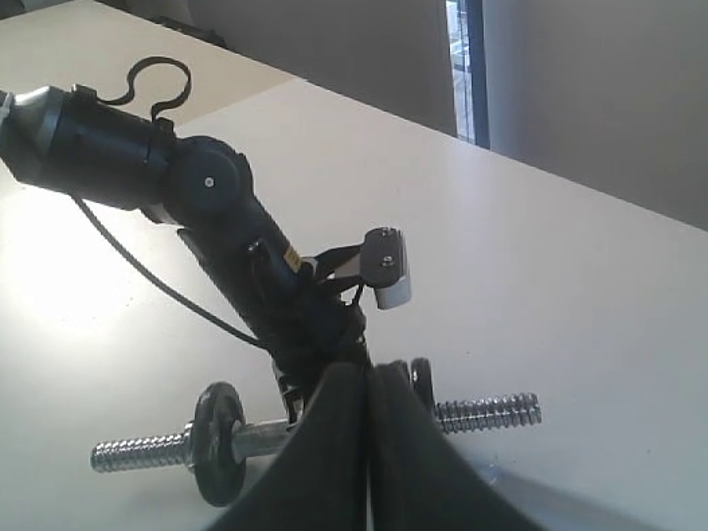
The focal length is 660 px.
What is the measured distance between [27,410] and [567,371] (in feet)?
1.635

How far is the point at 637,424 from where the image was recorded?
1.720 feet

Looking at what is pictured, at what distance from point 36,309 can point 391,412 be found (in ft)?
2.490

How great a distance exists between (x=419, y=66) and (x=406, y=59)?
4.5 cm

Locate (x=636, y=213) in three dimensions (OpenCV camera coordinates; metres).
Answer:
(0.310, -0.058, 0.730)

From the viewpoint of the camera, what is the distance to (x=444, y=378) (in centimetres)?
58.9

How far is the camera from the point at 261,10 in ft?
6.214

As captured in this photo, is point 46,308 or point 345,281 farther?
point 46,308

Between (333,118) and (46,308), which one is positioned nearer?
(46,308)

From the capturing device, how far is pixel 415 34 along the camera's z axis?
133.0 centimetres

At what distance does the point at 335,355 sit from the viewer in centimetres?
44.8

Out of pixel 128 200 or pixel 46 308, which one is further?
pixel 46 308

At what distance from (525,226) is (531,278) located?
0.090m

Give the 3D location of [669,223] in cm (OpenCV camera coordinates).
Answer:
(33.6, -4.5, 70.8)

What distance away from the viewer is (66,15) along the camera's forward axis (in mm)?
1755

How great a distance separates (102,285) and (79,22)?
118.8 centimetres

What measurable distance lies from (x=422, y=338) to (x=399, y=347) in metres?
0.024

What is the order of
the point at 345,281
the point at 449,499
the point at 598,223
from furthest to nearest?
the point at 598,223, the point at 345,281, the point at 449,499

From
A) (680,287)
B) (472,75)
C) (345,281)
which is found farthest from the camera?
(472,75)

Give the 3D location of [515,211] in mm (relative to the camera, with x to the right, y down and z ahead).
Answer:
(187, -63, 768)

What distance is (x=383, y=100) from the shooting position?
155.1 centimetres

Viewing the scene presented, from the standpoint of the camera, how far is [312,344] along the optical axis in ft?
1.447

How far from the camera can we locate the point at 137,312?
0.730m
